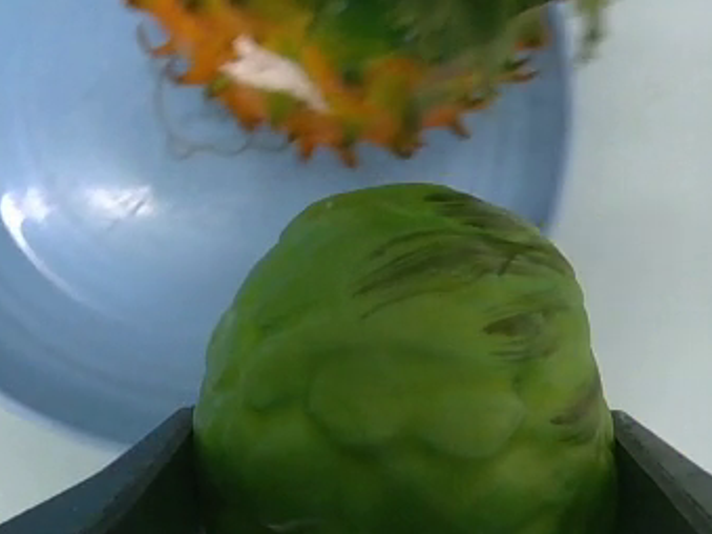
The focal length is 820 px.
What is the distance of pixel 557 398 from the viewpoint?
11.4cm

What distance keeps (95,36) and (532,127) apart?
0.431ft

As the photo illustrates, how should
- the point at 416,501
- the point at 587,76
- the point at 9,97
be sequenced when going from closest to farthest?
the point at 416,501, the point at 9,97, the point at 587,76

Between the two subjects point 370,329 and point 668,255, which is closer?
point 370,329

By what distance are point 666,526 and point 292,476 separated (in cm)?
5.0

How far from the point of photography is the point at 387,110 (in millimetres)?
203

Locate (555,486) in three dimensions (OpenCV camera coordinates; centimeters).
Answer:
(2.7, 3.0, 11.1)

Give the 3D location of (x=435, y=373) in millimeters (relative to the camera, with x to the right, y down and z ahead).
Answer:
(11, 14, 111)

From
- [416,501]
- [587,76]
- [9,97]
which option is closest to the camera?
[416,501]

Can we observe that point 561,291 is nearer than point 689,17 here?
Yes

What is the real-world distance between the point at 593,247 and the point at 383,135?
0.101 meters

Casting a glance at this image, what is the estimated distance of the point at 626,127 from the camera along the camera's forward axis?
281 mm

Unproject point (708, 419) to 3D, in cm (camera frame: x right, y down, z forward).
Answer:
(12.7, 5.4, 28.7)

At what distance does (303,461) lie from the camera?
113 mm

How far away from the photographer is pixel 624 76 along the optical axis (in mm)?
281

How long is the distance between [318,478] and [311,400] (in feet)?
0.035

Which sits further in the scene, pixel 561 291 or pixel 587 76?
pixel 587 76

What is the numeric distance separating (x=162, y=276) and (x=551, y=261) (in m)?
0.144

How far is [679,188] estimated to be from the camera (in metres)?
0.285

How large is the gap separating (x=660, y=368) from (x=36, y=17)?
0.224 m

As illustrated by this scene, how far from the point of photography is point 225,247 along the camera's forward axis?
24.5 cm

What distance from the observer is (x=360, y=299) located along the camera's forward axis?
0.381 feet

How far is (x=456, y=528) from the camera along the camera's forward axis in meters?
0.107
